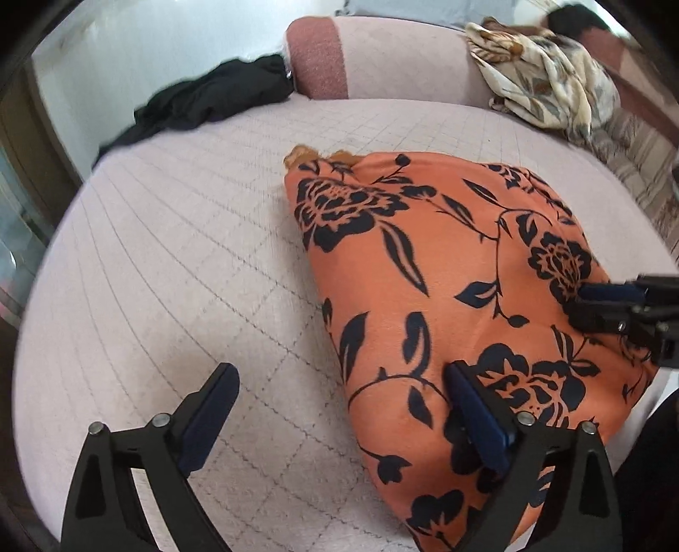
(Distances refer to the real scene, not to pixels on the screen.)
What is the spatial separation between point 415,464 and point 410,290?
70 millimetres

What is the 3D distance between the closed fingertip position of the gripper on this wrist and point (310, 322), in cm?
3.2

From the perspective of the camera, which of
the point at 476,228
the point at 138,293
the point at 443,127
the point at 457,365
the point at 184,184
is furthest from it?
the point at 443,127

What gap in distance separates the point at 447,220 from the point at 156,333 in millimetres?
203

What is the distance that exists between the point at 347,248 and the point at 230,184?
0.638 feet

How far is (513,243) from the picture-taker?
133 mm

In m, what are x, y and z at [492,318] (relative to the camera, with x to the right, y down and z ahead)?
(0.078, 0.014, 0.115)

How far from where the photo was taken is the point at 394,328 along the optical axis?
3.95 inches

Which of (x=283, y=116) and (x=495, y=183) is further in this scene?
(x=283, y=116)

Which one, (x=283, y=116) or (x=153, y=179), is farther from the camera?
(x=283, y=116)

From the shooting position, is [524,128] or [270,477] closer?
[270,477]

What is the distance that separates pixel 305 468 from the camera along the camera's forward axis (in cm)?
10.5

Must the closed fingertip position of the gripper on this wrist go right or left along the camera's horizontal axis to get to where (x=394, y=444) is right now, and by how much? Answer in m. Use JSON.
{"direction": "right", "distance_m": 0.020}

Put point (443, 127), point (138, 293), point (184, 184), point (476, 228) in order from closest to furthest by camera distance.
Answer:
point (476, 228) < point (138, 293) < point (184, 184) < point (443, 127)

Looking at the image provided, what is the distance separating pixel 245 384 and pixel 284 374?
0.076ft

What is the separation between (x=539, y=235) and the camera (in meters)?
0.136

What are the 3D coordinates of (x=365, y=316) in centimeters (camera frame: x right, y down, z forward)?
(1.1, 1.1, 10.4)

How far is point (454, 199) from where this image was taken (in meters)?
0.148

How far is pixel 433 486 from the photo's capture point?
0.068 meters

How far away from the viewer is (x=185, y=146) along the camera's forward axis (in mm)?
321

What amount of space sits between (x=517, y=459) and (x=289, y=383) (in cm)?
11.4

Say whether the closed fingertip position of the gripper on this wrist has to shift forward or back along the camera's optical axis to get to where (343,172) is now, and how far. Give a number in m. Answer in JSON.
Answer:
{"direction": "forward", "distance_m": 0.043}

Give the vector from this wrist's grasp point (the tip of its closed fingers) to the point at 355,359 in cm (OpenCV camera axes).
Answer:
(0.7, -0.7, -3.1)

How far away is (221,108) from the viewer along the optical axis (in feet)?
1.091

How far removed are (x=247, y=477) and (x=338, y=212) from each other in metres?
0.147

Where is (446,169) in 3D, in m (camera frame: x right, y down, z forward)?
(0.080, -0.089, 0.167)

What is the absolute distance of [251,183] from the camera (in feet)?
0.791
